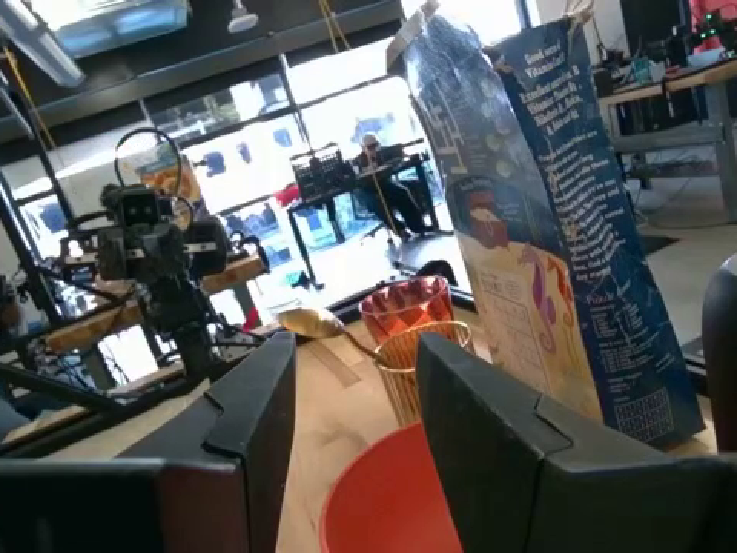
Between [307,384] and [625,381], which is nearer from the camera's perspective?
[625,381]

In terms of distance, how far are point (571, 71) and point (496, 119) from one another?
0.176 ft

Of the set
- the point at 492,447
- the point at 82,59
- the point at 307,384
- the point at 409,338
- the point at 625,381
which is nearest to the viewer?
the point at 492,447

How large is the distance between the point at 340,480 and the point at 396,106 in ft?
13.914

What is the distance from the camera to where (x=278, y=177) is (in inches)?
160.18

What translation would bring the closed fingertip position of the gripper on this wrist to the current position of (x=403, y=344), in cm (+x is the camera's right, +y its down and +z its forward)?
(2.7, 3.7, 29.9)

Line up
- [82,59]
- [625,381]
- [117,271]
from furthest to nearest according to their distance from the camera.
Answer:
[82,59] > [117,271] > [625,381]

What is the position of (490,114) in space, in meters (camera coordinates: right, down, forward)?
(0.079, -0.106, 0.332)

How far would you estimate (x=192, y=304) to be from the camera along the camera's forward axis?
689 millimetres

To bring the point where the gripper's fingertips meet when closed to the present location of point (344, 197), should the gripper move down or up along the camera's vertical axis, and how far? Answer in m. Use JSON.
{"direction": "up", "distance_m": 0.652}

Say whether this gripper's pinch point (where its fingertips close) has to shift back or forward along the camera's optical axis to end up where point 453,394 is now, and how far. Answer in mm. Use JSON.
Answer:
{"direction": "back", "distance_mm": 22}

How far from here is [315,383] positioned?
0.663 metres

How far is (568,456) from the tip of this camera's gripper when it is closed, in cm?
5.4

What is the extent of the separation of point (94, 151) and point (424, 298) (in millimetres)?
4110

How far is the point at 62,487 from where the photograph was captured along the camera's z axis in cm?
3.1

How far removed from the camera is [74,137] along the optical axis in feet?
12.108

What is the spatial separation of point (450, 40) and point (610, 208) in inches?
5.77

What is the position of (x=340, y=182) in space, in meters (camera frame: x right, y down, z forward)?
(-0.235, -0.748, 3.919)

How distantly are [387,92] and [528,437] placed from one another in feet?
14.529

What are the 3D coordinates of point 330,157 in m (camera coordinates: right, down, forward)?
(-0.307, -0.941, 3.903)

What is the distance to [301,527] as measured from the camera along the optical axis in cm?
38.5

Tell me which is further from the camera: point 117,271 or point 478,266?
point 117,271

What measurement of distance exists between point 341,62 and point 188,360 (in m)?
3.924

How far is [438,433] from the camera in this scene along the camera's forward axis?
3.76 inches

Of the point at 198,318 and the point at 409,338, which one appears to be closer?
the point at 409,338

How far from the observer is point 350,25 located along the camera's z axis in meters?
4.154

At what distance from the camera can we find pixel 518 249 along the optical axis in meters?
0.361
